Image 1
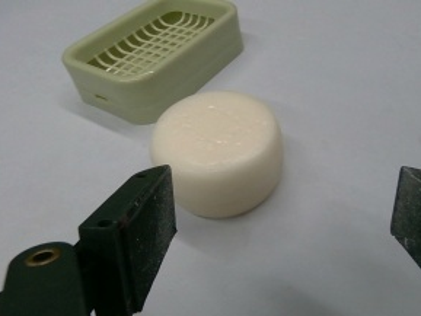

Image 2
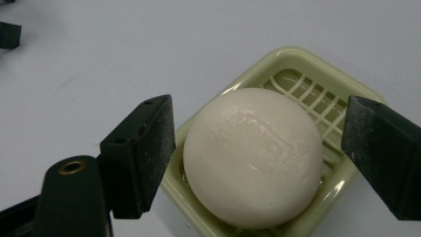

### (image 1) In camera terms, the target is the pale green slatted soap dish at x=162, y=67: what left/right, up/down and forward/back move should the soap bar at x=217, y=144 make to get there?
0.041 m to the left, 0.053 m up, 0.053 m forward

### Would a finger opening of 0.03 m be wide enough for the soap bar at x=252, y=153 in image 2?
no

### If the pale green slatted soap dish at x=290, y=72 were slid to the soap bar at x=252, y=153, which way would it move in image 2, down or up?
down

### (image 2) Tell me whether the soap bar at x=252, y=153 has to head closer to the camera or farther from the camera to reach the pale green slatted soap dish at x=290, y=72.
farther

